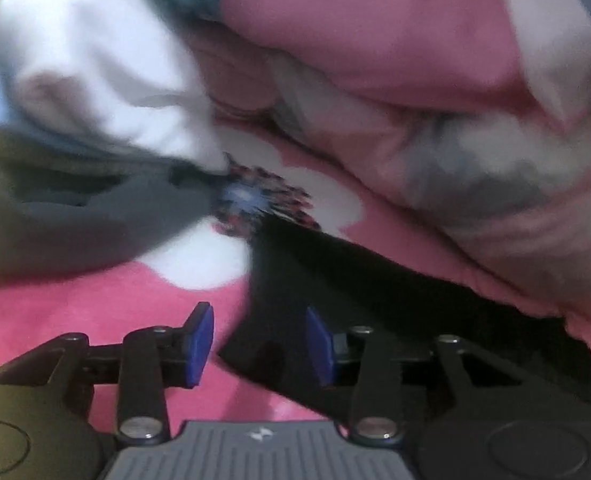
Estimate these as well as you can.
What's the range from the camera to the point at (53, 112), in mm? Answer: ~141 mm
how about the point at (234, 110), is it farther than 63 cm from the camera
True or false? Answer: false
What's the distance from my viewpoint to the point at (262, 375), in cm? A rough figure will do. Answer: ~17 cm
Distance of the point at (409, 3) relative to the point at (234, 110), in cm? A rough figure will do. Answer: ~25 cm
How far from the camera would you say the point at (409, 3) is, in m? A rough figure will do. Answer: ~0.23 m
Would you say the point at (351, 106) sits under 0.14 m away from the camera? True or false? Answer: false
